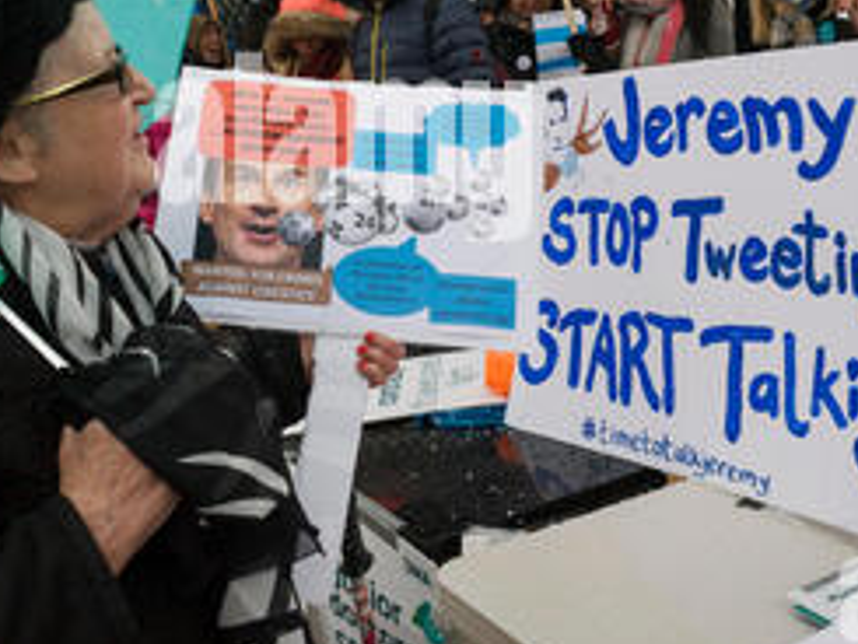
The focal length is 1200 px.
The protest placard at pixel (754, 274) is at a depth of 201.9 cm.
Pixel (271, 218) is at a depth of 215.0 cm.
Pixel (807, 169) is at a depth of 197.7 cm.
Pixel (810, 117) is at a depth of 198.2 cm.
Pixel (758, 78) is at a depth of 206.4 cm.
